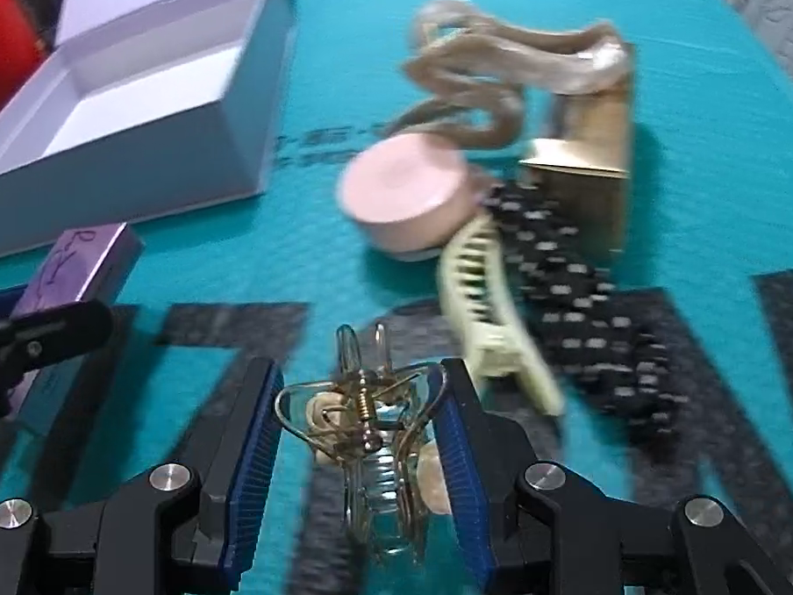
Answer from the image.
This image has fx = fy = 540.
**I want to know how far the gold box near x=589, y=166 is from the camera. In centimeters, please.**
17

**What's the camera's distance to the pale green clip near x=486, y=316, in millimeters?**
171

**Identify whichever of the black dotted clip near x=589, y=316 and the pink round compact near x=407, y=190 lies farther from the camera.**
pink round compact

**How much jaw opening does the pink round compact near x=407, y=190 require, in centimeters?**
5

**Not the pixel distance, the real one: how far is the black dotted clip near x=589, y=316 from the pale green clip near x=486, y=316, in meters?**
0.03

